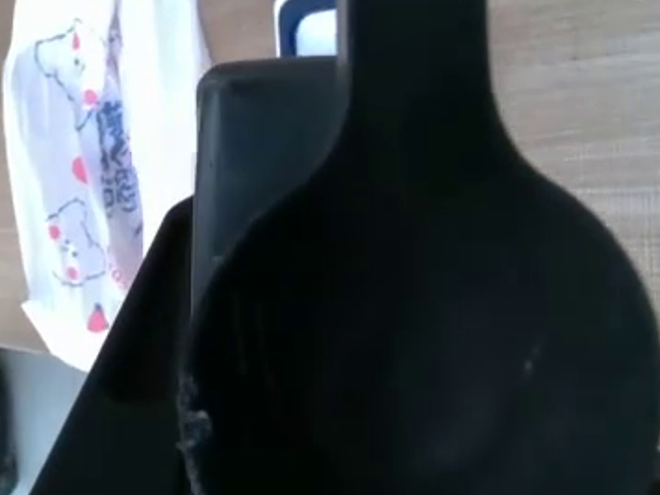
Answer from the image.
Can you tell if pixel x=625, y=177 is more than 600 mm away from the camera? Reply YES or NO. NO.
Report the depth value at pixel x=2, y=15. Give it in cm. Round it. 62 cm.
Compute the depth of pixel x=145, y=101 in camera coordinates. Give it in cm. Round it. 36 cm.
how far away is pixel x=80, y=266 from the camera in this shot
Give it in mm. 475 mm.
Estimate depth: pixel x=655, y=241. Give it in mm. 331 mm.
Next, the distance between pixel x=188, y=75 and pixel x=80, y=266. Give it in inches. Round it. 8 in.
